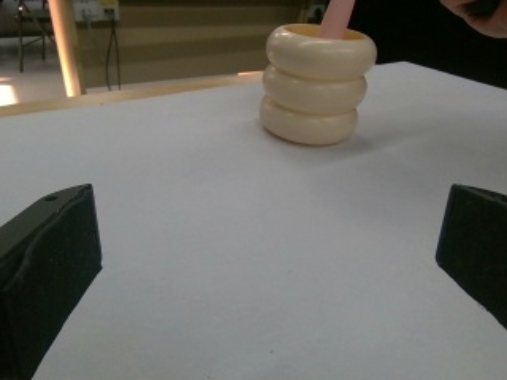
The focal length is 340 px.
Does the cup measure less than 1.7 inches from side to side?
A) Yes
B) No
B) No
